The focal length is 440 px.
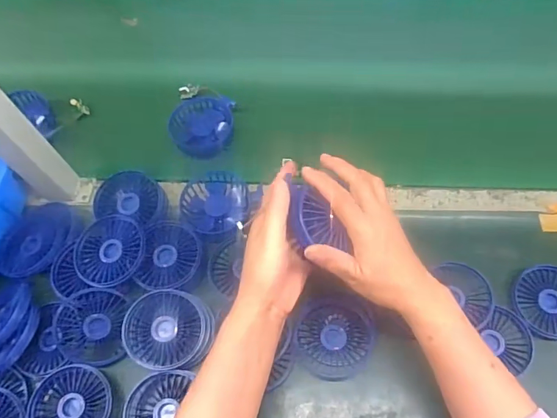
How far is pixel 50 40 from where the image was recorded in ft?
2.135

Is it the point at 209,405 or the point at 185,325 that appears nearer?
the point at 209,405

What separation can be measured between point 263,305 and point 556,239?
0.396 meters

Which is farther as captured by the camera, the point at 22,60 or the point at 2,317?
the point at 22,60

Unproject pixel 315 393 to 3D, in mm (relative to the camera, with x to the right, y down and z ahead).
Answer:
(41, 206, 473)

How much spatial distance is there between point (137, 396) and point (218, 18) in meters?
0.560

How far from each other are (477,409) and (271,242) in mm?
238

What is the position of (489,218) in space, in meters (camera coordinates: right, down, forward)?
(0.271, 0.013, 0.554)

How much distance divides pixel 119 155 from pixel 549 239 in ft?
2.051

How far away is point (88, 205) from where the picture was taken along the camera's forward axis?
1.904 ft

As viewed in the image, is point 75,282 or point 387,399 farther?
point 75,282

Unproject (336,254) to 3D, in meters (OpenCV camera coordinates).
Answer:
(0.053, 0.042, 0.391)

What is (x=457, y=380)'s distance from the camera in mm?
383

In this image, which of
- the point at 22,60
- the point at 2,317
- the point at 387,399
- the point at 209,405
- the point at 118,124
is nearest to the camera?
the point at 209,405

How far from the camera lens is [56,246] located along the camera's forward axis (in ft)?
1.812

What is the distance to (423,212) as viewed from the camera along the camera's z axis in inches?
22.09

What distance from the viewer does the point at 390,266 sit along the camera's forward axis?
0.399 metres

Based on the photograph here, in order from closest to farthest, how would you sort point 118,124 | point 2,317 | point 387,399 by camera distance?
point 387,399
point 2,317
point 118,124

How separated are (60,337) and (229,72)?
47.5 centimetres

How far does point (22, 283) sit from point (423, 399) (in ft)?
1.575

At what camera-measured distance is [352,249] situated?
1.304ft

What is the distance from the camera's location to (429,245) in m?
0.554

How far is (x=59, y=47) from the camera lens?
2.163 feet
